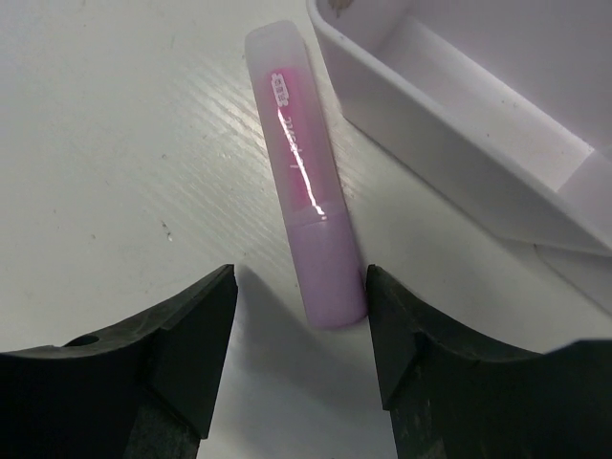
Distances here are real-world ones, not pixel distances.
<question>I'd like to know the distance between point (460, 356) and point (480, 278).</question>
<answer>9.1 centimetres</answer>
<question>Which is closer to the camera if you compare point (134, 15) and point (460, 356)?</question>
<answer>Point (460, 356)</answer>
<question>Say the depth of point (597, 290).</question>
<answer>12.5 centimetres</answer>
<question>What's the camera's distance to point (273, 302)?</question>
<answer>15.4 centimetres</answer>
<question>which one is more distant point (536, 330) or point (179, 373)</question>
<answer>Point (536, 330)</answer>
